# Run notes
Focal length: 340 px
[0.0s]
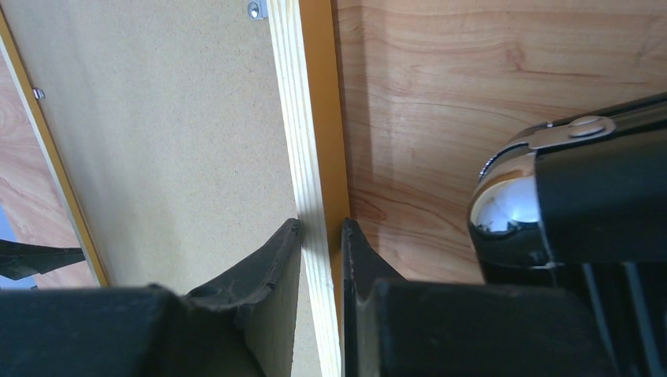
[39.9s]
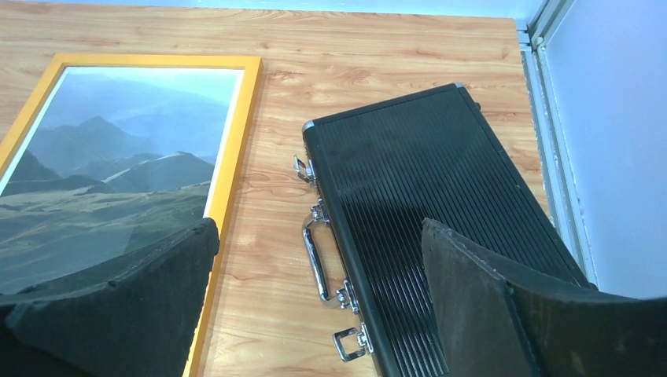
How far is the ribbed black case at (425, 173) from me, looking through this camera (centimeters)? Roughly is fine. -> Approx. 35 centimeters
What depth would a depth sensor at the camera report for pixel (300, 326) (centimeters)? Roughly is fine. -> Approx. 35 centimeters
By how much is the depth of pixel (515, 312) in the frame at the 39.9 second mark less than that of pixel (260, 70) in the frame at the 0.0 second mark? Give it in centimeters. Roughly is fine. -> 9 centimeters
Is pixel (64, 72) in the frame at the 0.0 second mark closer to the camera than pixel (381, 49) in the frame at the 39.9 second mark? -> Yes
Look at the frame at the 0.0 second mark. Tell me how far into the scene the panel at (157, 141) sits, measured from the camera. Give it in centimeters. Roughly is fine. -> Approx. 23 centimeters
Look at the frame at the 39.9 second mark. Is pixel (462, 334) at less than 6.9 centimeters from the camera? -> No
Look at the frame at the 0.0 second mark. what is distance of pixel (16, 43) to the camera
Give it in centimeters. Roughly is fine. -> Approx. 32 centimeters
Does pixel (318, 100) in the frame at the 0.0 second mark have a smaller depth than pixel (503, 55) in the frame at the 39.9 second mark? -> Yes
